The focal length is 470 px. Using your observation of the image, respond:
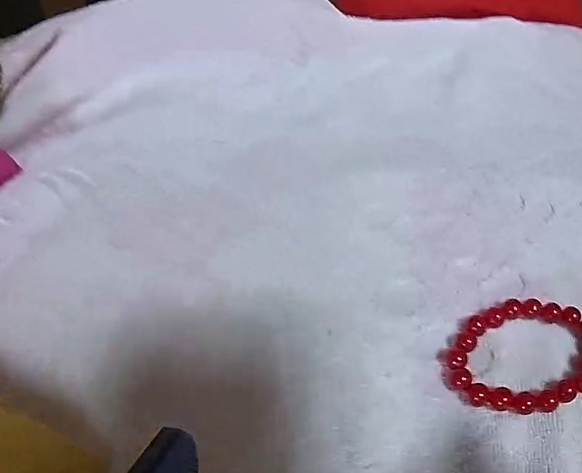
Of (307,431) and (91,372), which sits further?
(91,372)

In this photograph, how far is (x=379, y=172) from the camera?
0.916ft

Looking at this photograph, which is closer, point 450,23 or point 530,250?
point 530,250

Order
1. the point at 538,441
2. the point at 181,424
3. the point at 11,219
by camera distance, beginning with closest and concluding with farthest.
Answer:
the point at 538,441 → the point at 181,424 → the point at 11,219

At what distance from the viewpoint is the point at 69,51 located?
495 mm

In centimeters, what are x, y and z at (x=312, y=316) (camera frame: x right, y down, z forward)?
(0.9, 3.6, 21.1)

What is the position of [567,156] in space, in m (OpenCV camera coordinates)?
(0.179, -0.058, 0.268)

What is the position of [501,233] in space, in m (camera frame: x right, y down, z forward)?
(0.108, -0.003, 0.225)

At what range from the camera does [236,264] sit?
0.805 feet

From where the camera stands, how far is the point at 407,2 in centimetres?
61.6

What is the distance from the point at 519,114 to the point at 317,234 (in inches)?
7.65

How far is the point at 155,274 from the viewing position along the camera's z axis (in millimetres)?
252

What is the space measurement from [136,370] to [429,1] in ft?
2.072

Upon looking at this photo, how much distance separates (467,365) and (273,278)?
0.103 m

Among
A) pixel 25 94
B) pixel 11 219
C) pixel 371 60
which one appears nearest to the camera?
pixel 11 219

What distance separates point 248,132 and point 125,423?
0.235 metres

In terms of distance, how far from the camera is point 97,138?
0.427 meters

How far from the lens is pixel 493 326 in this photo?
0.185m

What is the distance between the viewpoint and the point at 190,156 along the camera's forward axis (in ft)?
1.127

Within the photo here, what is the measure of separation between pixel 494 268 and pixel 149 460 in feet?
0.584

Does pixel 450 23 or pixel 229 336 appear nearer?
pixel 229 336

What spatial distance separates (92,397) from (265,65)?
36.7cm

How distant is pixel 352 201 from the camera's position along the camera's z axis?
263mm
